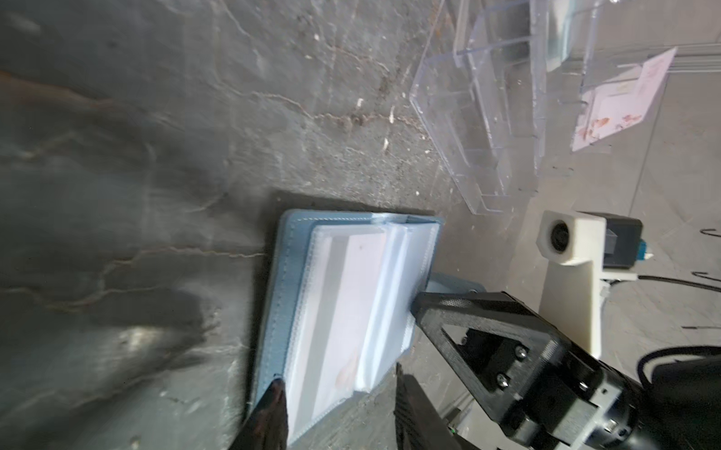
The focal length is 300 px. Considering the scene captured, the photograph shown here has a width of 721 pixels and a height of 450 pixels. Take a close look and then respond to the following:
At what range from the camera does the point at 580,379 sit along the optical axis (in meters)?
0.189

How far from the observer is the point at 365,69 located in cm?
13.1

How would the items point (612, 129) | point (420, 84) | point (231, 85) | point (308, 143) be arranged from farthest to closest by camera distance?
1. point (612, 129)
2. point (420, 84)
3. point (308, 143)
4. point (231, 85)

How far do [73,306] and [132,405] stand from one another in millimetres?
34

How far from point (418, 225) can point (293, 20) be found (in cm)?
13.2

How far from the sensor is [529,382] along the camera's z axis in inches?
7.73

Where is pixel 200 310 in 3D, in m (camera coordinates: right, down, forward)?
(-0.050, 0.025, 0.092)

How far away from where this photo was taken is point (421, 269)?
21.7cm

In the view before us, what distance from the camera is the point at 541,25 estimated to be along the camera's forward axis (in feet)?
0.541

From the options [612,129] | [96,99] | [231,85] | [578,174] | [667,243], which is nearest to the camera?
[96,99]

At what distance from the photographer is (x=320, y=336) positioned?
0.131 m

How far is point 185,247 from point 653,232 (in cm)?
84.2

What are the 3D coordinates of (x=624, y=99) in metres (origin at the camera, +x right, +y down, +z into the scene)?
(0.203, -0.090, 0.246)

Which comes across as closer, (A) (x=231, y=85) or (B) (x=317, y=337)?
(A) (x=231, y=85)

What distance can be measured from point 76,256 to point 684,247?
34.37 inches

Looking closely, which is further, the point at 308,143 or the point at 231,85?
the point at 308,143

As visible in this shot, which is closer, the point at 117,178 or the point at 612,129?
the point at 117,178

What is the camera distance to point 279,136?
0.336 ft

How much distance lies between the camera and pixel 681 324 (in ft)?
1.946

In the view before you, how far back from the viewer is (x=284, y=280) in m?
0.109

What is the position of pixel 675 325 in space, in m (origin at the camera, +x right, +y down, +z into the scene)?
(0.581, 0.174, 0.597)

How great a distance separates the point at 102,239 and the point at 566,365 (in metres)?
0.237

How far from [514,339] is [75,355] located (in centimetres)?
20.7
